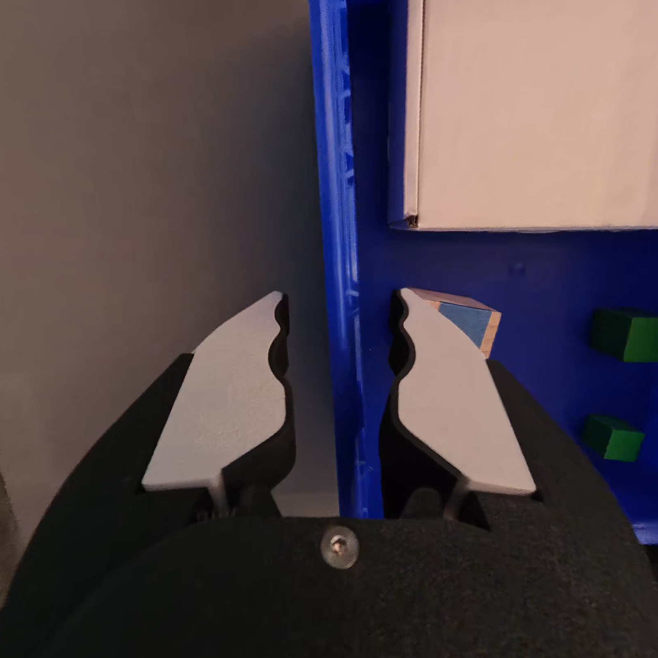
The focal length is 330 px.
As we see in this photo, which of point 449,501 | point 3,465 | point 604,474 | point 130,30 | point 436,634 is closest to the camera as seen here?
point 436,634

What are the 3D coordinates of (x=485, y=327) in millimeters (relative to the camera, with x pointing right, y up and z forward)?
(75, 1, 153)

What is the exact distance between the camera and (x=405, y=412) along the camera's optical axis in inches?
2.99

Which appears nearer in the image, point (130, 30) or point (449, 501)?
point (449, 501)

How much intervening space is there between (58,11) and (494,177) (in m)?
0.22

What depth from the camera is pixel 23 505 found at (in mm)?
239

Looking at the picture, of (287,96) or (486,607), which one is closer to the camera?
(486,607)

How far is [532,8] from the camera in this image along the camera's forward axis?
107 mm

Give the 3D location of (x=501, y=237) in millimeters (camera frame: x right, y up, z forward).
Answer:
(98, 52, 178)

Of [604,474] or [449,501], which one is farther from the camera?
[604,474]

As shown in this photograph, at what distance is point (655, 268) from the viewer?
0.18 m

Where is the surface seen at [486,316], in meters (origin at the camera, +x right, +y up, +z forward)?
(0.075, 0.006, 0.151)

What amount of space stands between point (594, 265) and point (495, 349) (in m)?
0.07

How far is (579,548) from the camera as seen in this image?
0.173 feet

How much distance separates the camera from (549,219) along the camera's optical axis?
0.408ft

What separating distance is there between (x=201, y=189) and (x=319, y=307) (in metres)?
0.09

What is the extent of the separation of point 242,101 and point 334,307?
136mm

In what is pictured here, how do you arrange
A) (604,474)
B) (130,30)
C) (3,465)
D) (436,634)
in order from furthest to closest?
(3,465) > (604,474) > (130,30) > (436,634)

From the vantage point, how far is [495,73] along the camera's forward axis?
0.369 feet

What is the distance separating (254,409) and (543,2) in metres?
0.16

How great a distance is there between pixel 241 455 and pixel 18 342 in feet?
0.71

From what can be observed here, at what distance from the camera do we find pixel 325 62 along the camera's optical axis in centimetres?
8.2

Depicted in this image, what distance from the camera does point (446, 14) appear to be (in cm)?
10.8
